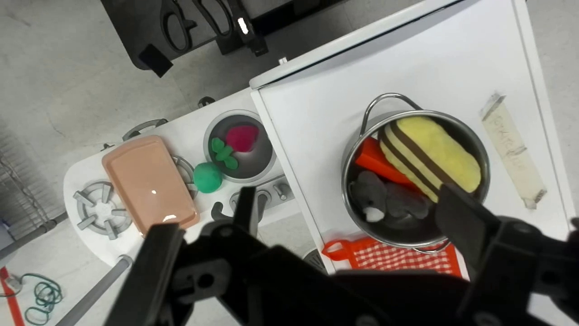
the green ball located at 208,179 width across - 5.9 cm.
